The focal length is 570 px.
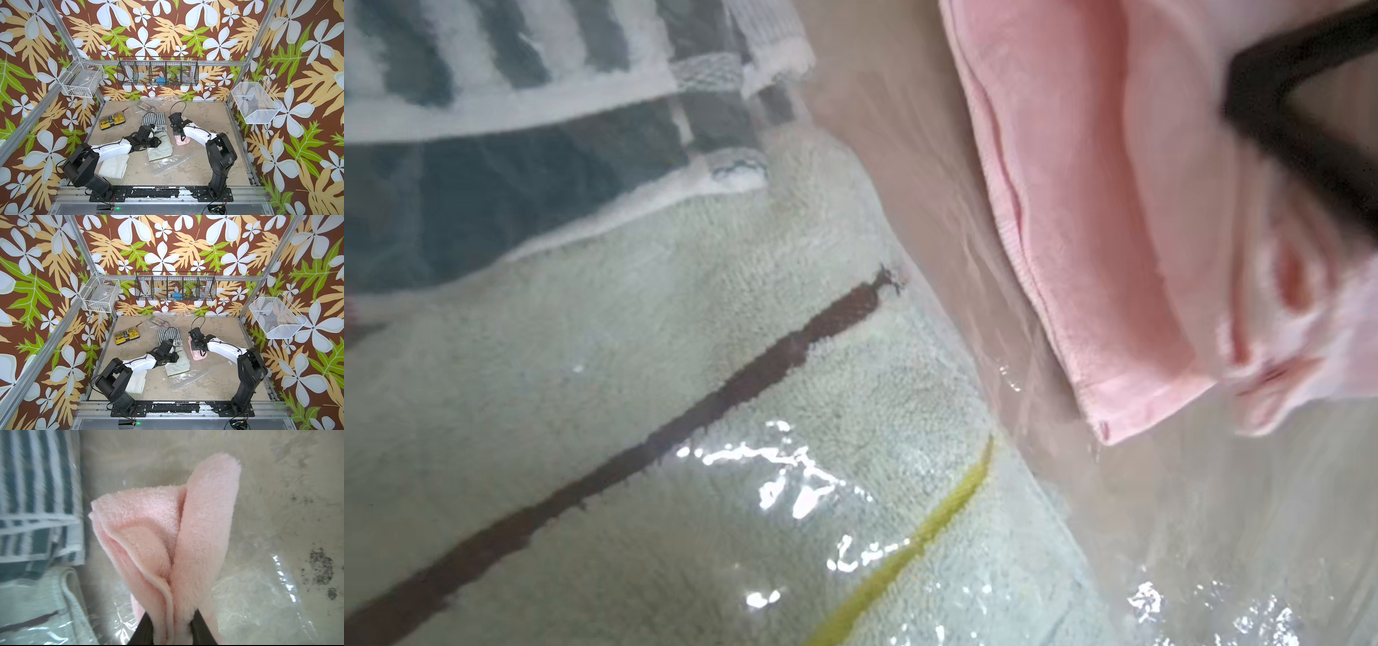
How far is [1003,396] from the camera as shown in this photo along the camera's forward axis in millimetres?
192

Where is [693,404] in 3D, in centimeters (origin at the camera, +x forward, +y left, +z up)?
(11.8, 3.5, -1.6)

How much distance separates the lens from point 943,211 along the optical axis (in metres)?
0.191

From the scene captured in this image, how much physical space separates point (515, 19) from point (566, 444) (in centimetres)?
7.3

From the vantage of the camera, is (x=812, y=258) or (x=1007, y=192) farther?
(x=1007, y=192)

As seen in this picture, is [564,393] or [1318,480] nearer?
[564,393]

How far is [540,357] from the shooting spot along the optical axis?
107 mm

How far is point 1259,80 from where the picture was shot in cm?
13.8

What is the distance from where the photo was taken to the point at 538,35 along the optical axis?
0.111 m

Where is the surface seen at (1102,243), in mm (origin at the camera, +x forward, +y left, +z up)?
(190, -81, 24)

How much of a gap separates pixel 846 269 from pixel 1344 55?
116 millimetres

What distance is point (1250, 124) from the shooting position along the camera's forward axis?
0.142m

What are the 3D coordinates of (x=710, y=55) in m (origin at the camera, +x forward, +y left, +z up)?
(0.127, 0.032, 0.052)

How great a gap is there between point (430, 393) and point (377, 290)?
1.8 centimetres

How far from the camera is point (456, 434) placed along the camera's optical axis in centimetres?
10.0

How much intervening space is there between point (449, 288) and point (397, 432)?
0.96 inches

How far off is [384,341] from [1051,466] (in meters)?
0.184

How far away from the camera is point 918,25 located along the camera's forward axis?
0.198 meters

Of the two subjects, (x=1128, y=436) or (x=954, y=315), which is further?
(x=1128, y=436)

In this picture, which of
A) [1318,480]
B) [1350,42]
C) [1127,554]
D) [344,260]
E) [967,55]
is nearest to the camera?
[344,260]

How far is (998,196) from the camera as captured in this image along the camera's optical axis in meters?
0.192

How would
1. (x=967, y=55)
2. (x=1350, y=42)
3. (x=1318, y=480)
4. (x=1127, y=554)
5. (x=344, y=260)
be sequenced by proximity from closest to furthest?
(x=344, y=260)
(x=1350, y=42)
(x=967, y=55)
(x=1127, y=554)
(x=1318, y=480)

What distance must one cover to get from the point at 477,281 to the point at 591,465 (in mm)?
37
